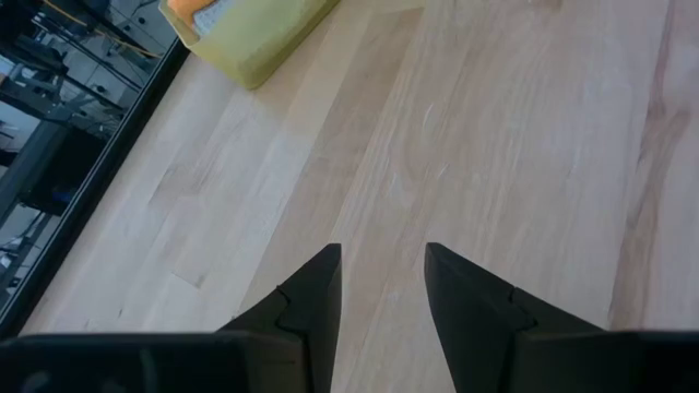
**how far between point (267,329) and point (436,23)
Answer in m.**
0.245

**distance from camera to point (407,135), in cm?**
21.5

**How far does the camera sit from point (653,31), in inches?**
6.5

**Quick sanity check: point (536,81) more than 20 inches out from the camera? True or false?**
False.

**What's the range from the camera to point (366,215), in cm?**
20.6

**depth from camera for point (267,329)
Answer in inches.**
2.3

